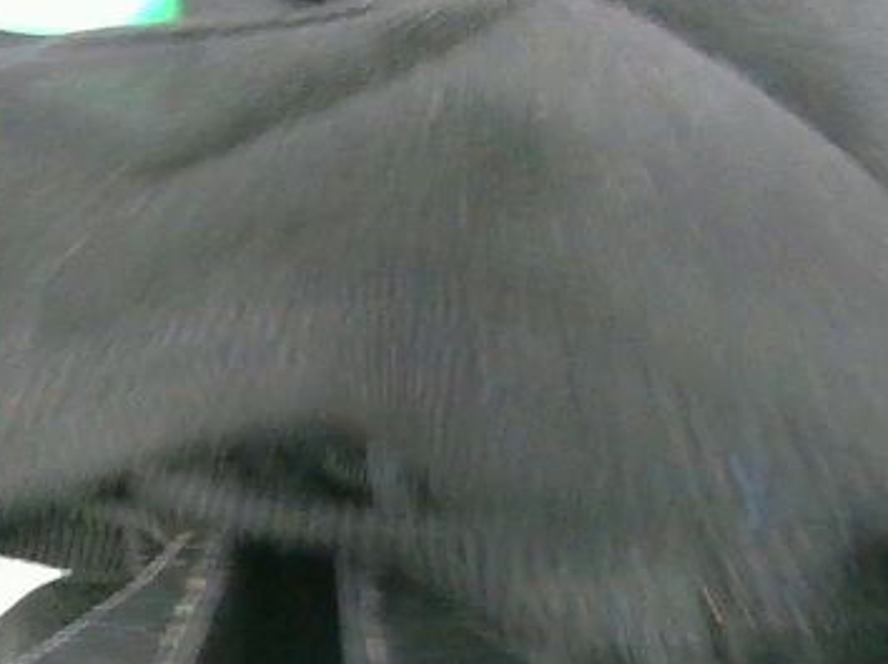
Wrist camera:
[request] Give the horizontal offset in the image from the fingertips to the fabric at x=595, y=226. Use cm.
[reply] 3.3 right
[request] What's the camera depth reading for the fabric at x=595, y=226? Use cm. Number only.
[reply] 9.9
